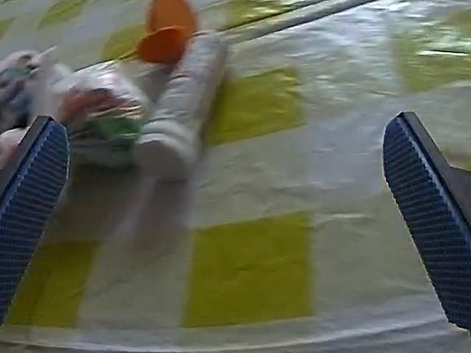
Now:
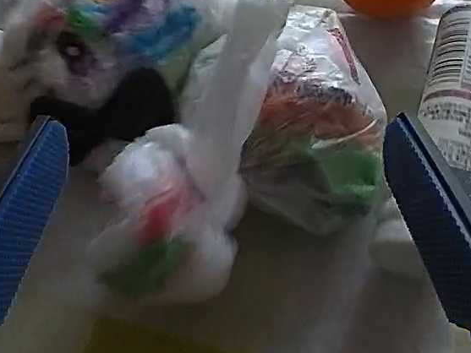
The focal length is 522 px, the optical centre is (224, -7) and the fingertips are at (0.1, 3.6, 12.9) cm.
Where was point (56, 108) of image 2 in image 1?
out of view
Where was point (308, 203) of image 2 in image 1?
[105, 150]
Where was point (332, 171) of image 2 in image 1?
[107, 127]
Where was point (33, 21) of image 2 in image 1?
out of view
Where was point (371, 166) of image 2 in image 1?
[132, 123]
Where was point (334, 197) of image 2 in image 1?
[112, 140]
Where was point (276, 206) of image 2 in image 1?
[91, 157]
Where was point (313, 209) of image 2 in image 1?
[109, 153]
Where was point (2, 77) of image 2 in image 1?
out of view
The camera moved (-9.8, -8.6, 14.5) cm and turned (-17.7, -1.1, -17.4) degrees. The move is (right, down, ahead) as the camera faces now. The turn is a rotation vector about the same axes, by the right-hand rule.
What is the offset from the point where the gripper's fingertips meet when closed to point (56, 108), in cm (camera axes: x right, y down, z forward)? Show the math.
Match in image 1: out of view, so can't triangulate
Depth ≈ 17.0 cm
Right of the camera ≈ -5.8 cm
Down from the camera ≈ 4.0 cm
From the fingertips = (right, down, depth) − fingertips = (-5.8, 4.0, 17.0) − (0.1, 3.6, 12.9) = (-5.9, 0.4, 4.1) cm
Is that point where the fingertips would close? no
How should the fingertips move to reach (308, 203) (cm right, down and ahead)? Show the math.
Match in image 1: (105, 150)
Lens distortion: noticeable, but triangulation still works here
Corrected for the turn = (105, 150) rotated by (17.7, 1.1, 17.4) degrees = (103, -53)
Parallax in y = -53 − 203 = -256 px
Pixels from centre = -53 − (-7) = -46 px
Depth = (focal length × move down − pixels from centre × move ahead) / parallax = (522 × (-8.6) − (-46) × 14.5) / (-256) = (-4489.2 − (-667)) / (-256) = -3822.2 / (-256) = 14.9 cm
Right of the camera ≈ 2.6 cm
Down from the camera ≈ 6.4 cm
From the fingertips = (right, down, depth) − fingertips = (2.6, 6.4, 14.9) − (0.1, 3.6, 12.9) = (2.5, 2.8, 2.0) cm
Is that point where the fingertips would close? no
